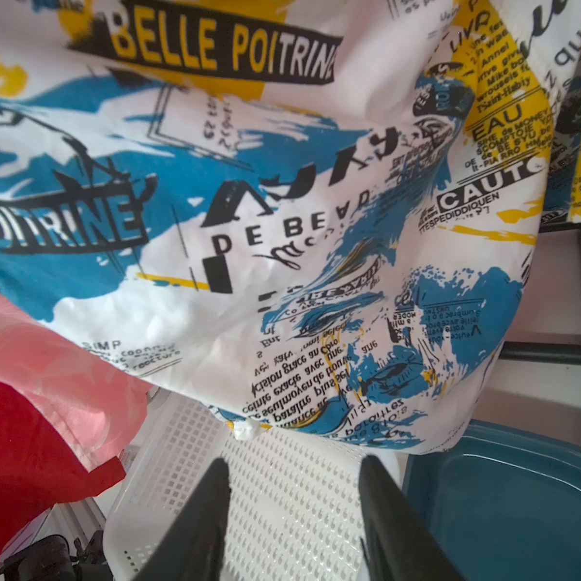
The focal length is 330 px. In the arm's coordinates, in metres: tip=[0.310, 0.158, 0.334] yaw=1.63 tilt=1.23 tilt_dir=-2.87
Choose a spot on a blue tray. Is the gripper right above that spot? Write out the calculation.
Blue tray: pixel (526, 507)
Going straight down, the gripper lands at: (467, 557)
Offset right in the image ≈ 0.061 m
Offset up in the image ≈ 0.032 m
Image right, in the arm's axes = (cos(yaw), sin(yaw)) = (cos(1.63), sin(1.63)) = (-0.059, 0.998)
Image up, in the arm's axes = (-sin(yaw), cos(yaw)) = (-0.998, -0.059)
Move = offset right × image right + offset up × image up = 0.061 × (-0.059, 0.998) + 0.032 × (-0.998, -0.059) = (-0.036, 0.059) m
Goal = tip + move = (0.310, 0.158) + (-0.036, 0.059) = (0.274, 0.217) m
Length of the move = √((-0.036)² + 0.059²) = 0.069 m
Lined up (within 0.02 m)? 0.069 ≥ 0.02, so no
